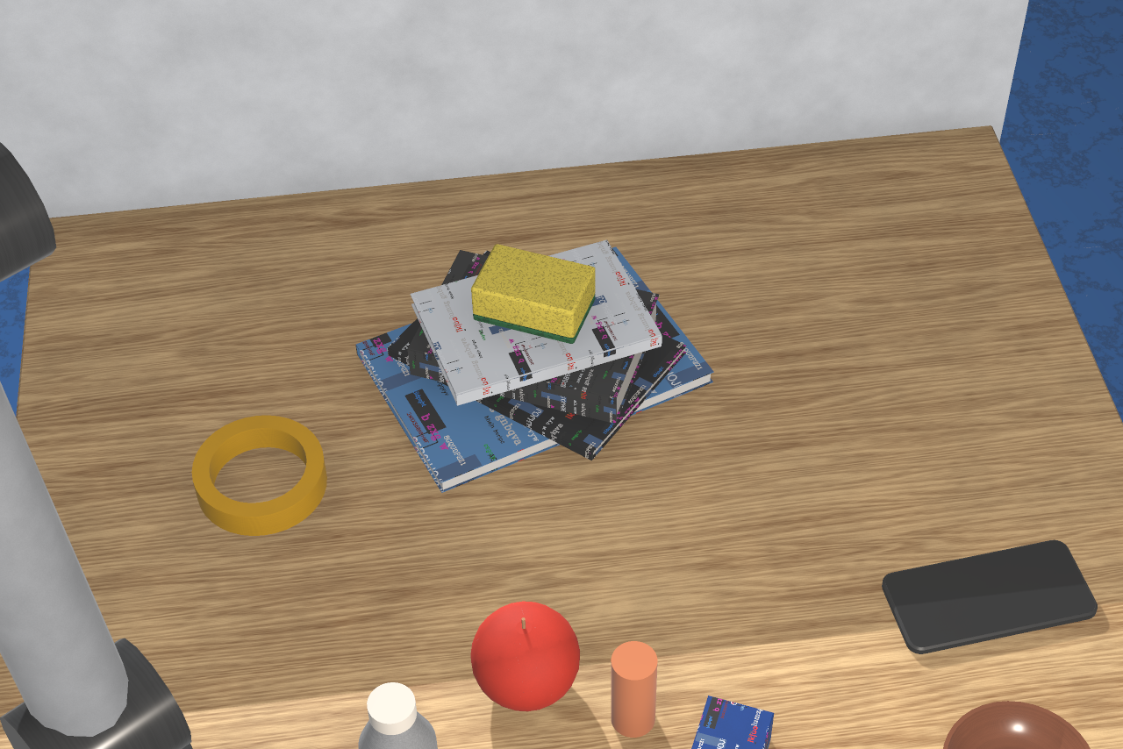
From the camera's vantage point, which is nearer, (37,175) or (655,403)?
(655,403)

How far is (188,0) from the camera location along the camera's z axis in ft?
5.020

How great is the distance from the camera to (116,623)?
4.535ft

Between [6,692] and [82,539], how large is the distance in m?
0.141

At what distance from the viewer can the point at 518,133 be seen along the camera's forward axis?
1.680 meters

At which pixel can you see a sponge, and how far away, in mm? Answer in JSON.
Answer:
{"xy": [533, 293], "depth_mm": 1463}

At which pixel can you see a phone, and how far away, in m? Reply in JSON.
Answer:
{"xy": [988, 596], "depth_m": 1.375}

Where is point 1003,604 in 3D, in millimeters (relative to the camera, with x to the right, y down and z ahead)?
(326, 170, 1370)

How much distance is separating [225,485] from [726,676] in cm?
42.7

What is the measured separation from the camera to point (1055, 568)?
1391 millimetres

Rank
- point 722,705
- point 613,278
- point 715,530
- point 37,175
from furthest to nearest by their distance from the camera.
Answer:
point 37,175
point 613,278
point 715,530
point 722,705

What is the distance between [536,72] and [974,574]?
584mm

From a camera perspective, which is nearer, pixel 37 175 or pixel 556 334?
pixel 556 334

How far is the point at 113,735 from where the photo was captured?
117.3 centimetres

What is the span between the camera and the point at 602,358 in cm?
147.4

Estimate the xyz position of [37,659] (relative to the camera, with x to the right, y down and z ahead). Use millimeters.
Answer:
(-316, 172, 1119)

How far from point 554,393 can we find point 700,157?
357 mm

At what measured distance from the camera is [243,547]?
1.427 metres

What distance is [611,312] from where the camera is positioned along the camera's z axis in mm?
1499
